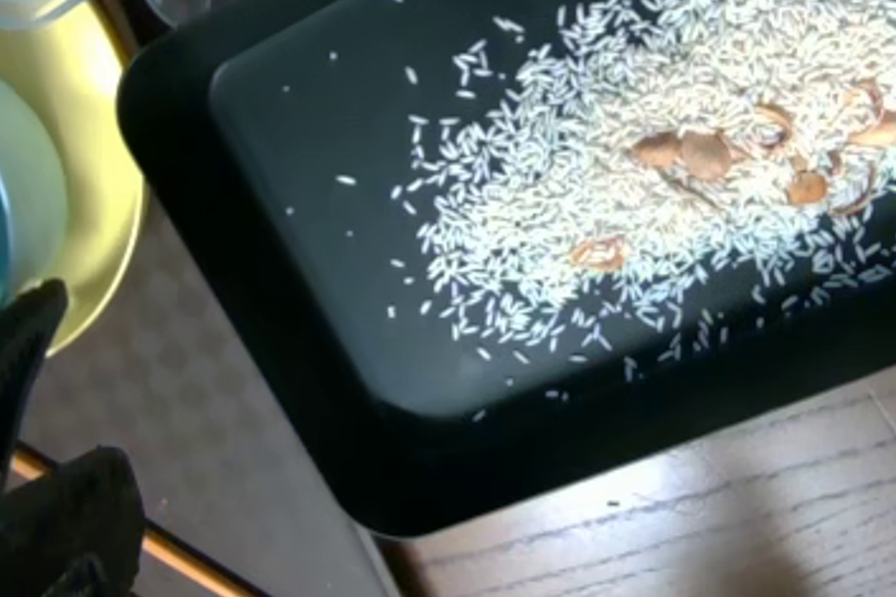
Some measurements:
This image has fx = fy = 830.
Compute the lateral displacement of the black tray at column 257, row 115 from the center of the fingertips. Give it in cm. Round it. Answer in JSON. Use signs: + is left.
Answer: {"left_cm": 10}
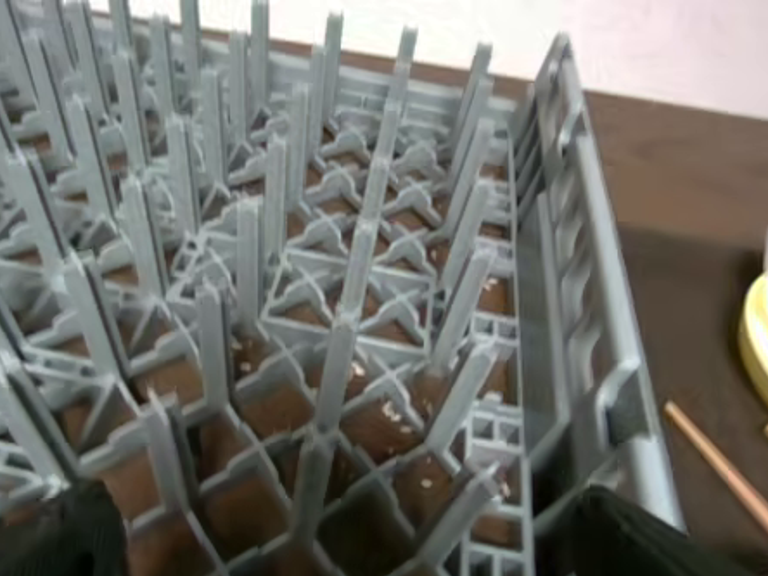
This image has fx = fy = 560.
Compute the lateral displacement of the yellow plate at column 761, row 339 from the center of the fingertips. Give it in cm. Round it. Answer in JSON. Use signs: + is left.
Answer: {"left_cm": -25}
